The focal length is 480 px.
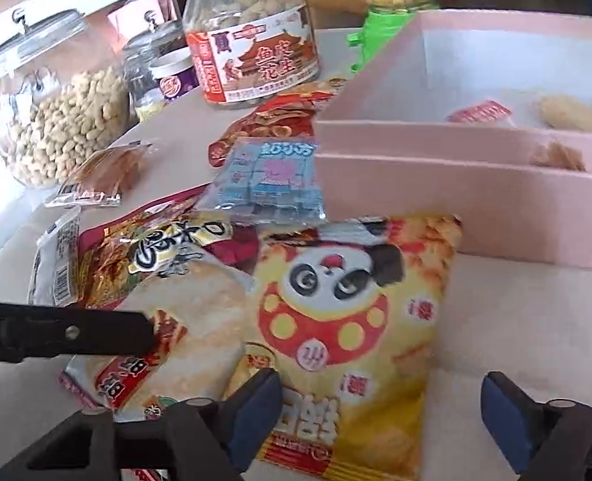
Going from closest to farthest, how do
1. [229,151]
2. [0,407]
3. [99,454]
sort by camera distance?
1. [99,454]
2. [0,407]
3. [229,151]

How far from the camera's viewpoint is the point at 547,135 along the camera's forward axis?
0.161 metres

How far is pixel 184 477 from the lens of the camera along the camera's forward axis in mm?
64

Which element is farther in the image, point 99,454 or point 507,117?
point 507,117

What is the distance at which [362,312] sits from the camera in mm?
153

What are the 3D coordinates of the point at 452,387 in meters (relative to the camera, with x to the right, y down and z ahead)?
(0.057, 0.054, 0.163)

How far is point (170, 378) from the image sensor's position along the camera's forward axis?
18.3 cm

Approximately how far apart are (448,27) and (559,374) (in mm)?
277

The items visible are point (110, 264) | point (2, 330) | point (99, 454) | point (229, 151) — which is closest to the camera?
point (99, 454)

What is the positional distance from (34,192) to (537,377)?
2.706 feet

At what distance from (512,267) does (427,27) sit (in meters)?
0.220

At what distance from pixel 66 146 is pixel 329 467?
693 millimetres

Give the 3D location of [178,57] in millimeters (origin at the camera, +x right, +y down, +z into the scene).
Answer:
(-188, -278, 683)

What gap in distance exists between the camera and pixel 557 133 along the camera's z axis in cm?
15.9

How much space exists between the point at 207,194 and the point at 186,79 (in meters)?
0.458

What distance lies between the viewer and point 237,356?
7.30 inches

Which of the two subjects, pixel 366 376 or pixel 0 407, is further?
pixel 0 407

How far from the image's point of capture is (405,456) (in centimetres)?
13.6

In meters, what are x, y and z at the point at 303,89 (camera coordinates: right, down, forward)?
(0.003, -0.121, 0.372)

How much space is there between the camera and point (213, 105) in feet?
1.474

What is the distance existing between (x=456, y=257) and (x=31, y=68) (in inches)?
28.86

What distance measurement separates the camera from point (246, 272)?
0.761ft

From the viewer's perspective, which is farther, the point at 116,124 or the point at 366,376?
the point at 116,124
